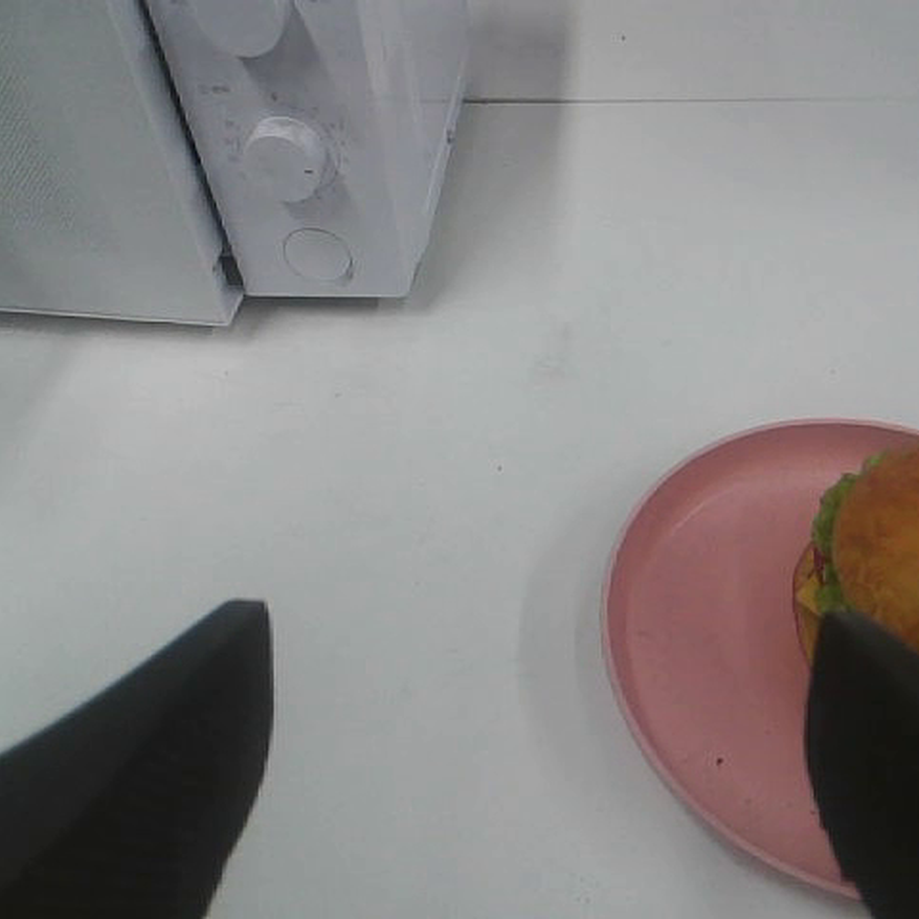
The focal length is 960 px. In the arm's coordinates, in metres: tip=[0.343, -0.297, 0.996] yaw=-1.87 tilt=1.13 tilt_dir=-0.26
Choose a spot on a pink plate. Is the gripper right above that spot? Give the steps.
Pink plate: at (709, 674)
Spot straight below the gripper: below the picture
Offset right in the picture: about 0.052 m
Offset up in the picture: about 0.129 m
Picture right, in the arm's axes = (cos(yaw), sin(yaw)) = (cos(-1.87), sin(-1.87)) = (-0.295, -0.956)
Picture up, in the arm's axes = (-sin(yaw), cos(yaw)) = (0.956, -0.295)
Move = offset right * picture right + offset up * picture up = 0.052 * (-0.295, -0.956) + 0.129 * (0.956, -0.295) = (0.108, -0.088) m
Target = tip + move = (0.343, -0.297) + (0.108, -0.088) = (0.451, -0.385) m
Distance to move = sqrt(0.108^2 + (-0.088)^2) = 0.139 m
Lined up (within 0.02 m)? 0.139 >= 0.02, so no
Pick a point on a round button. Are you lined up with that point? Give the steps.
Round button: at (316, 253)
Spot straight below the gripper: below the picture
Offset right in the picture: about -0.127 m
Offset up in the picture: about 0.351 m
Picture right, in the arm's axes = (cos(yaw), sin(yaw)) = (cos(-1.87), sin(-1.87)) = (-0.295, -0.956)
Picture up, in the arm's axes = (-sin(yaw), cos(yaw)) = (0.956, -0.295)
Move = offset right * picture right + offset up * picture up = -0.127 * (-0.295, -0.956) + 0.351 * (0.956, -0.295) = (0.373, 0.018) m
Target = tip + move = (0.343, -0.297) + (0.373, 0.018) = (0.716, -0.279) m
Distance to move = sqrt(0.373^2 + 0.018^2) = 0.373 m
Lined up (within 0.02 m)? 0.373 >= 0.02, so no
